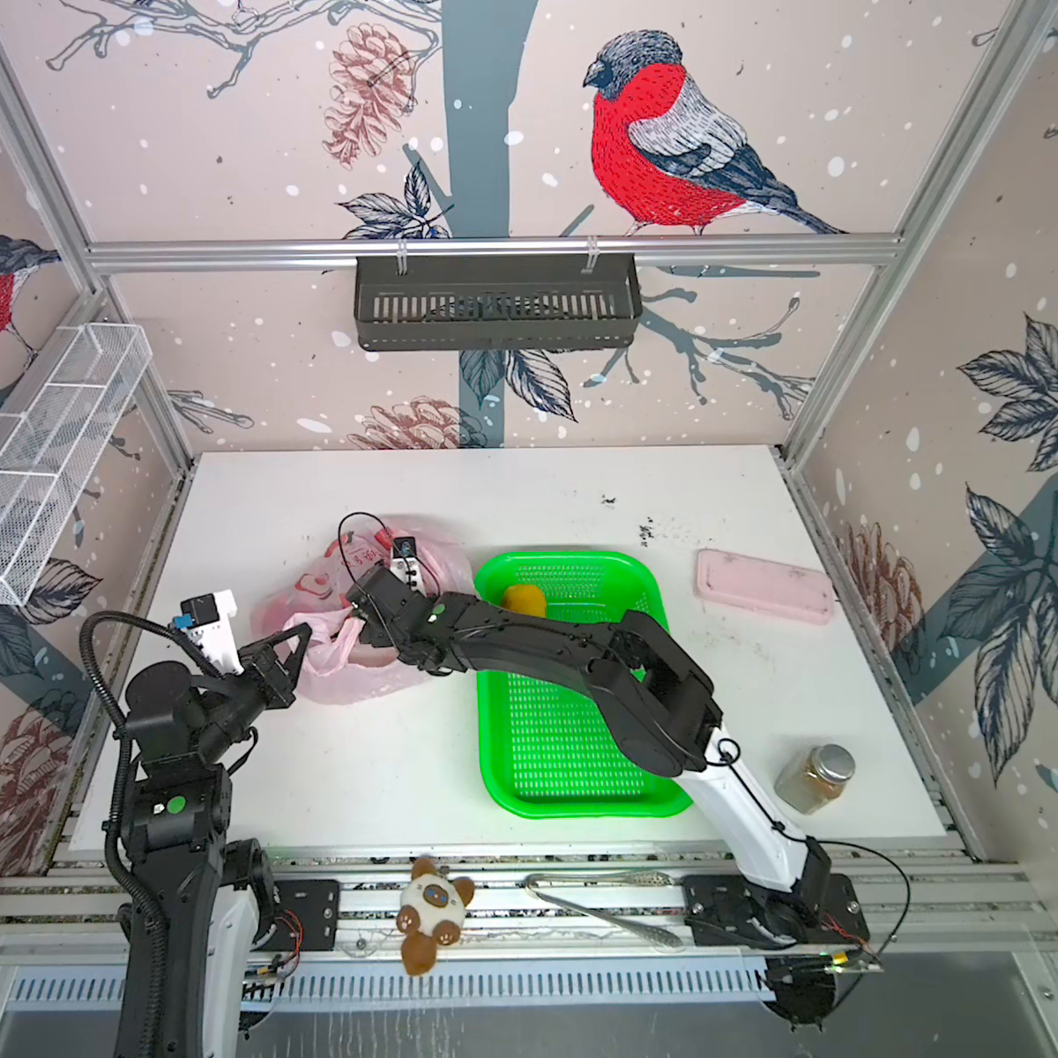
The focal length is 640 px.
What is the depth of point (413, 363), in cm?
115.2
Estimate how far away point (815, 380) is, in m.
1.17
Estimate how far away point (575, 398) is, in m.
1.22
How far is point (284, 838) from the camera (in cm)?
80.8
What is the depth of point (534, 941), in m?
0.73
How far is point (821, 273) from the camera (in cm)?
101.8
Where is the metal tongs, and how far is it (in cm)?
(531, 882), 77.0 cm
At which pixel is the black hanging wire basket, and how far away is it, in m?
(403, 302), 0.974 m
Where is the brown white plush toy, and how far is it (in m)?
(434, 906), 0.726 m
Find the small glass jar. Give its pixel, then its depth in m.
(822, 778), 0.753 m
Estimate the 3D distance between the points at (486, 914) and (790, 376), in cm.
101.3
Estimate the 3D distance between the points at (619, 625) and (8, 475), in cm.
71.8
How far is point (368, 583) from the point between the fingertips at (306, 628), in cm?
9.7
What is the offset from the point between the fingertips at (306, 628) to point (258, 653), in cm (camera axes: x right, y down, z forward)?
-2.6, 0.8, -9.8
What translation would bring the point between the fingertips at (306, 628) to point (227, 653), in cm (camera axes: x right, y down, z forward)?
-6.4, 1.1, -8.5
